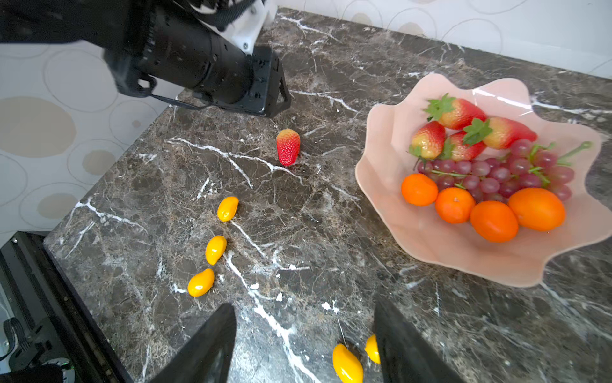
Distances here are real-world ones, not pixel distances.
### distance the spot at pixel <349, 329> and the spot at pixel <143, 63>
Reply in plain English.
roughly 12.5 in

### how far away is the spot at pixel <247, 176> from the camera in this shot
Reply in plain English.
It's 14.7 in away.

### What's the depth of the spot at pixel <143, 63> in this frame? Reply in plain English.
Close to 6.1 in.

